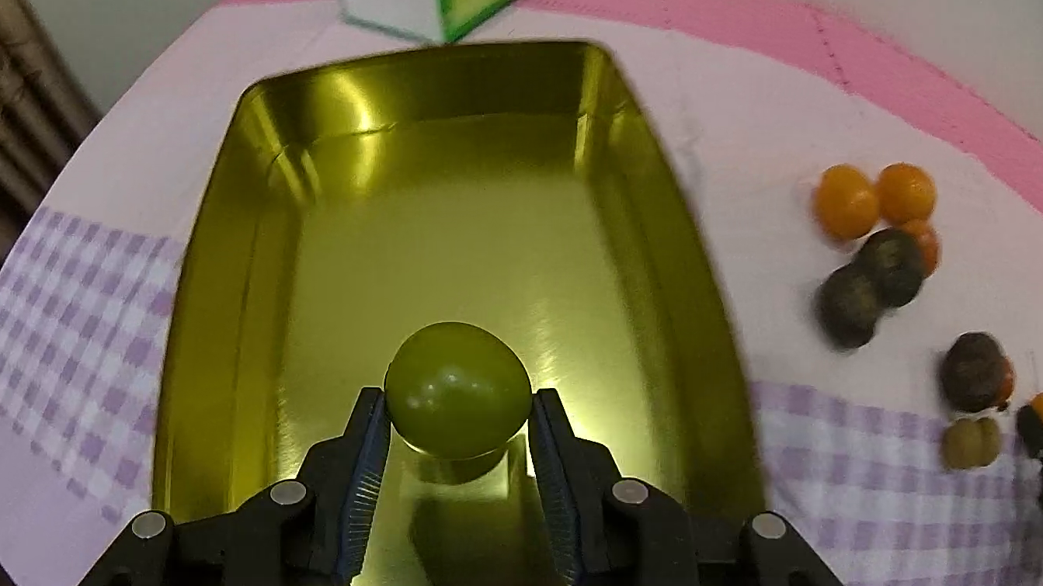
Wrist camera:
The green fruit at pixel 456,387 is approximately 34 millimetres in width.
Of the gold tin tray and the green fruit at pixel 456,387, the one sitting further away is the gold tin tray.
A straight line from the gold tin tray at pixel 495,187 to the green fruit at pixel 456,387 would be 128 millimetres long.
